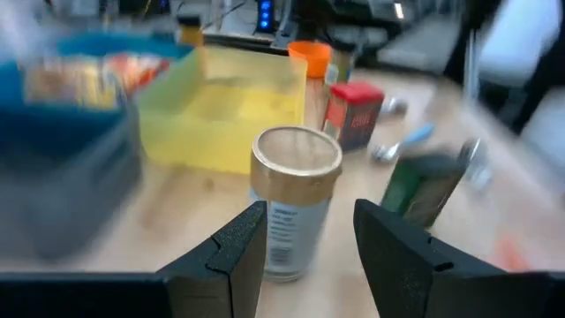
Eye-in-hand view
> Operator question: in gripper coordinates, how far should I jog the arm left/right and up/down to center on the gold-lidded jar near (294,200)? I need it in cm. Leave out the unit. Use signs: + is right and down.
[-0.5, 2.6]
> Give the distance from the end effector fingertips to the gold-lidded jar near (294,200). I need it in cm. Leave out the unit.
6.4
